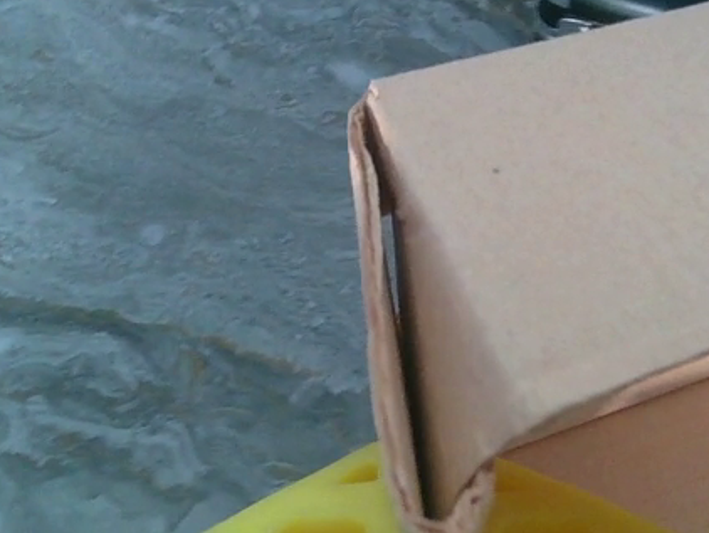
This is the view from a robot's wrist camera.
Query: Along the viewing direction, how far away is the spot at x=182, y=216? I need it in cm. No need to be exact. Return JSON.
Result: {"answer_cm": 29}
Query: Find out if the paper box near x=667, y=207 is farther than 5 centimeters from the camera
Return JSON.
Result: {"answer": true}
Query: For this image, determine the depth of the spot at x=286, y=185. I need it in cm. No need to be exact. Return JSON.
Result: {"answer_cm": 28}
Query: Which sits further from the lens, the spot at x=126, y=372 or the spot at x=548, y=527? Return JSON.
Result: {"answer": "spot at x=126, y=372"}
